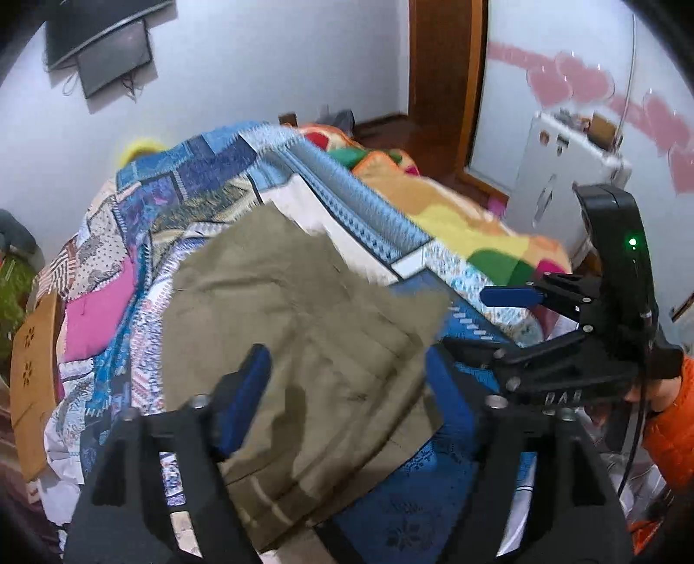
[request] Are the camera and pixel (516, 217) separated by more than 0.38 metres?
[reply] yes
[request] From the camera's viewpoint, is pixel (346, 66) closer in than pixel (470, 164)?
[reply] no
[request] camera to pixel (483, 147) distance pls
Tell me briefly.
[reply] Pixel (483, 147) sits about 1.15 metres away.
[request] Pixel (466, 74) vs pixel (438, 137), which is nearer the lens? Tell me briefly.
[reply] pixel (466, 74)
